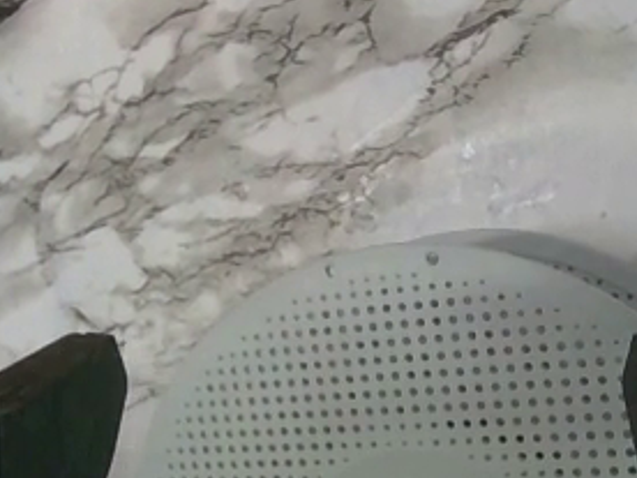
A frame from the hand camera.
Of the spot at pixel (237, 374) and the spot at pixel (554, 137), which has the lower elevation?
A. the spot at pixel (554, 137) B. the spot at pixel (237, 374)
A
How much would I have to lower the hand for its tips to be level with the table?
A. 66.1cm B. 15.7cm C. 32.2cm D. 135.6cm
B
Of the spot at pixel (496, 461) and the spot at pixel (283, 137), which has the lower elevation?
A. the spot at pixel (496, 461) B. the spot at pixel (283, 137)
B
